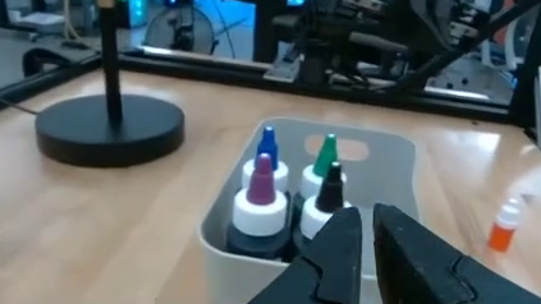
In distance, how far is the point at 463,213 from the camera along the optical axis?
401 mm

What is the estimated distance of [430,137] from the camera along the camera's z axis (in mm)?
586

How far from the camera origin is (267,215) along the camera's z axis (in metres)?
0.221

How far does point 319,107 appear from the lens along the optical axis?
66.4 cm

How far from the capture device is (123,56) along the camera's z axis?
0.761 metres

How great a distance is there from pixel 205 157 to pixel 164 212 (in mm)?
111

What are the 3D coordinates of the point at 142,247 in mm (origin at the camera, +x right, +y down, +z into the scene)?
(-96, 73, 335)

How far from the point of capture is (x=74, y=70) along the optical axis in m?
0.684

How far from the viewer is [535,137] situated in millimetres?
616

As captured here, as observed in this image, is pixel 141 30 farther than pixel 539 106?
Yes

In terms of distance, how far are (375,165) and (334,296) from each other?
326 millimetres

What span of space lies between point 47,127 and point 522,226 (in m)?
0.493

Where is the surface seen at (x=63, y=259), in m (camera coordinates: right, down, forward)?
(-0.146, 0.077, 0.318)

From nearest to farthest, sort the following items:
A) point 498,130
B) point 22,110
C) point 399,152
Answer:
point 399,152
point 22,110
point 498,130

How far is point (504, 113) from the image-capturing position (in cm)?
66.3

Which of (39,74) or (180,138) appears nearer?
(180,138)

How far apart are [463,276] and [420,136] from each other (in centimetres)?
55.9

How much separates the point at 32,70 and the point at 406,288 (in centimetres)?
74.1

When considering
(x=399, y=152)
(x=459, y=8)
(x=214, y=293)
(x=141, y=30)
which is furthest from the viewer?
(x=141, y=30)

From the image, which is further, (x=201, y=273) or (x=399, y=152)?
(x=399, y=152)

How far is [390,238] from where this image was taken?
0.085 metres

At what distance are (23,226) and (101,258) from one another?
0.252ft

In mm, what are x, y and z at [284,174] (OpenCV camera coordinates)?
(10, 14, 255)
